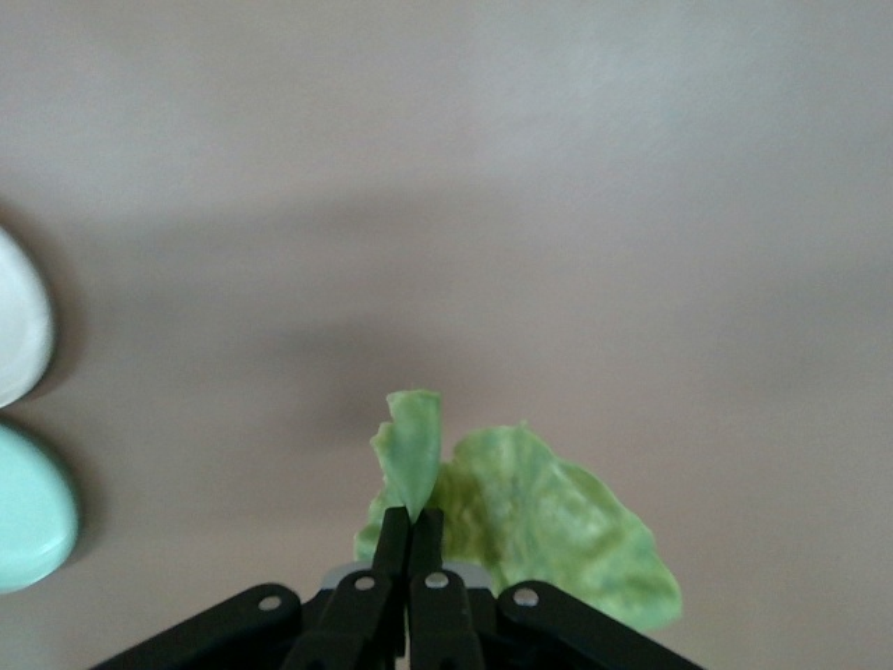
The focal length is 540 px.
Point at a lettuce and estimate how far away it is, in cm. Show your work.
Location: (528, 515)
Opposite edges: (384, 472), (654, 540)
Apparent size = sqrt((654 - 384)**2 + (540 - 472)**2) = 278 px
True size ~ 8.0 cm
Distance = focal length * true size / apparent size = 540 * 8.0 / 278 = 15.5 cm
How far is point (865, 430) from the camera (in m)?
0.47
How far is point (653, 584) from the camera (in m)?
0.15
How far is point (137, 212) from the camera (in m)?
0.44
